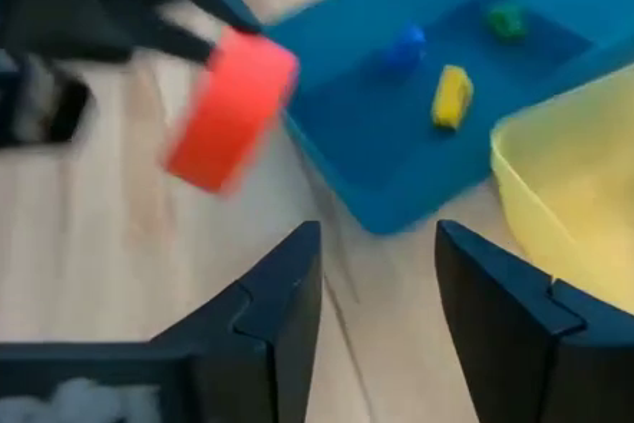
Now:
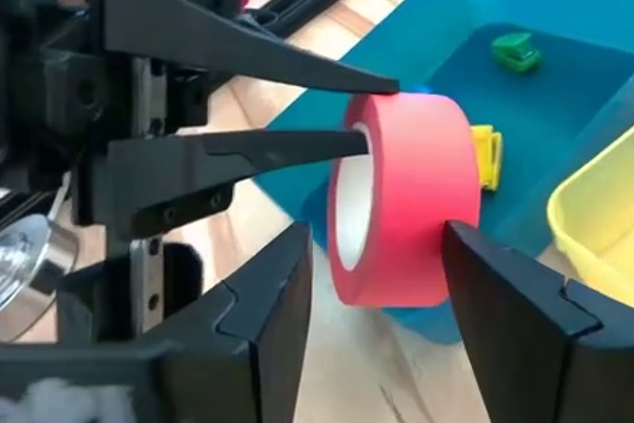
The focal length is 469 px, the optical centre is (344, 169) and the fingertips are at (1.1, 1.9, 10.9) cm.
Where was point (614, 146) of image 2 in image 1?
[559, 99]
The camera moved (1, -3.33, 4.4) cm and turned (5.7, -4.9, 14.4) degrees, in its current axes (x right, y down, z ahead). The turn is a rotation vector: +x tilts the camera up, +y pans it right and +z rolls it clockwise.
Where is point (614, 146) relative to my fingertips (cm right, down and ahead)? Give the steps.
In image 1: (559, 99)
Lens distortion: small
With the camera's turn undone = (559, 99) rotated by (-5.7, 4.9, -14.4) degrees = (586, 86)
Parallax in y = 86 - 146 = -60 px
Pixels from centre = 86 - 169 = -83 px
Depth = (focal length * move down - pixels from centre * move ahead) / parallax = (469 * (-3.33) - (-83) * 4.4) / (-60) = (-1561.77 - (-365.2)) / (-60) = -1196.57 / (-60) = 19.9 cm
Right of the camera = (x - centre x) * depth / focal length = (614 - 344) * 19.9 / 469 = 11.5 cm
Down from the camera = (y - centre y) * depth / focal length = (146 - 169) * 19.9 / 469 = -1.0 cm
Offset = (right, down, depth) - fingertips = (11.5, -1.0, 19.9) - (1.1, 1.9, 10.9) = (10.4, -2.9, 9.0) cm
If I closed now, would that point be between the fingertips? no
